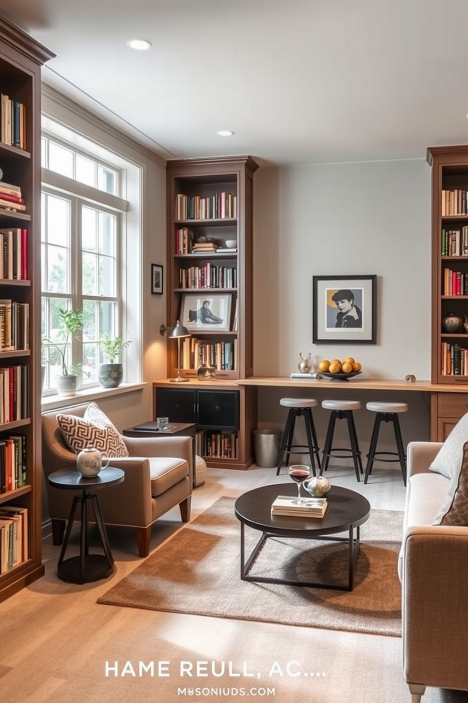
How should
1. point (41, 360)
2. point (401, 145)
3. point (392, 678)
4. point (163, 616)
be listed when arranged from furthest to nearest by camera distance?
point (401, 145)
point (41, 360)
point (163, 616)
point (392, 678)

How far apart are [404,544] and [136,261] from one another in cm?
375

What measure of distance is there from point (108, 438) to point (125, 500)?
0.41 metres

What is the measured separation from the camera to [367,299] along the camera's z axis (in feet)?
18.8

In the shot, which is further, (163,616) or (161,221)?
(161,221)

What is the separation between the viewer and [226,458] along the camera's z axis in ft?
18.7

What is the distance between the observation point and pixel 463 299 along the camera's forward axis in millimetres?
5305

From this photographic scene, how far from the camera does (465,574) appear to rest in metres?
1.96

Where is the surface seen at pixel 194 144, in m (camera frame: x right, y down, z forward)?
(-0.34, -1.74, 5.25)

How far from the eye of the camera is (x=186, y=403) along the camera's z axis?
221 inches

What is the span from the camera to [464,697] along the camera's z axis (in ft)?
7.08

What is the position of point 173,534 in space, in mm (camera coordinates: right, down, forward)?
(-371, 1128, 3854)

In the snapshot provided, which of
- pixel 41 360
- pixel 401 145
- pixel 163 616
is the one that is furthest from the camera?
pixel 401 145

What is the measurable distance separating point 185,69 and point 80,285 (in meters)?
1.71

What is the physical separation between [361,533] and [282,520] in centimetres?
105

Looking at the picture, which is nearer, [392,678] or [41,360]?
[392,678]

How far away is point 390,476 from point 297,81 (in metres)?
3.29

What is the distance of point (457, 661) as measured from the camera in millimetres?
1974

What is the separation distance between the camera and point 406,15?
299 centimetres

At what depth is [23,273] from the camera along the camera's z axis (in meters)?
3.11

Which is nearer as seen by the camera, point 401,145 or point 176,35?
point 176,35

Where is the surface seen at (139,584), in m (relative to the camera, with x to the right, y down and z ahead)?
(-0.47, 1.15, 3.09)

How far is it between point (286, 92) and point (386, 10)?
3.66 feet
